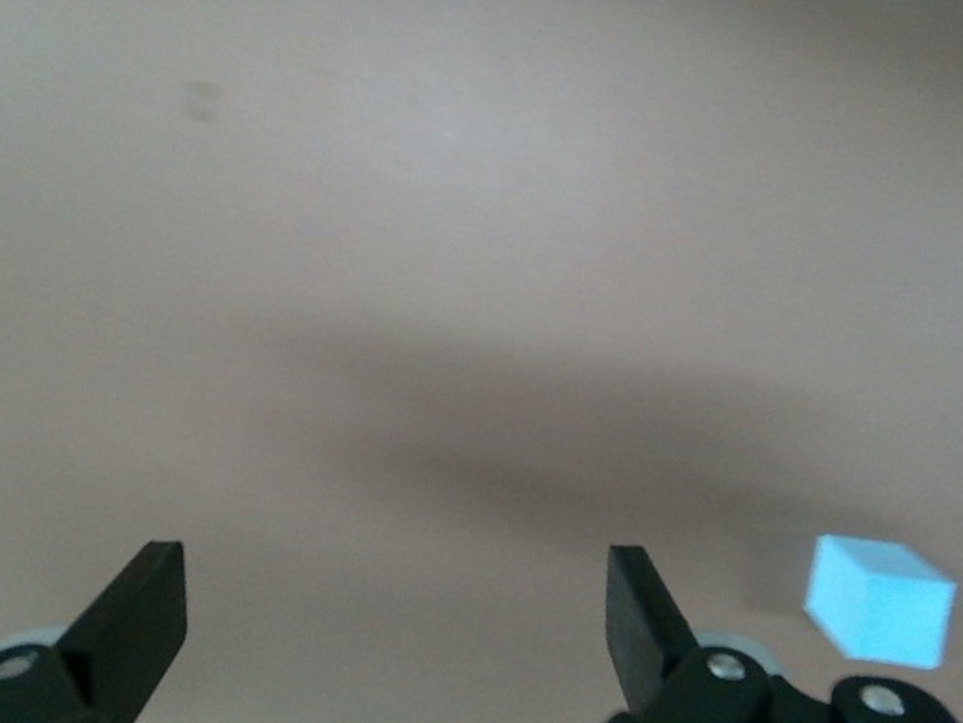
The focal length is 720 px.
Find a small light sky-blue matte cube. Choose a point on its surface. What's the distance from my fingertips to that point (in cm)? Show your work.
Where the fingertips would meet: at (398, 558), depth ≈ 16.4 cm
Small light sky-blue matte cube: at (878, 601), depth ≈ 47.3 cm
Forward = object depth − fingertip depth = 47.3 − 16.4 = 30.9 cm
Right of the fingertips ≈ 30.0 cm
Down from the fingertips ≈ 14.7 cm
Total distance = √(forward² + right² + down²) = √(30.9² + 30.0² + 14.7²) = 45.5 cm
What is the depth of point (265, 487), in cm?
54.4
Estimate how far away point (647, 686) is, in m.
0.119
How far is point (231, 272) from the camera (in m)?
0.527
